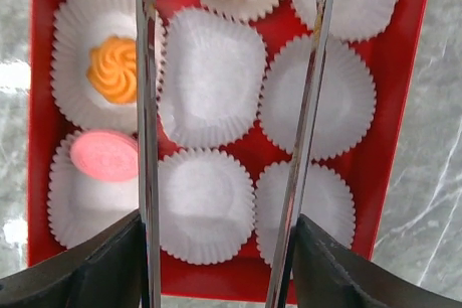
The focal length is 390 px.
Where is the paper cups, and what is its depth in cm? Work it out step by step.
Pixel: (212, 75)
Opposite edges: (200, 147), (221, 18)
Span in the image = sqrt((221 - 200)^2 + (147 - 18)^2) = 131 px
True span: about 7.8 cm
Depth = focal length * true span / span in the image = 390 * 7.8 / 131 = 23.2 cm
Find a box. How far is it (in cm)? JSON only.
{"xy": [208, 278], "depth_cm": 25.2}
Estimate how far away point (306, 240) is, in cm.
11.8
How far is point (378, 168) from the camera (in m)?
0.236
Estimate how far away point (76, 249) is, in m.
0.104
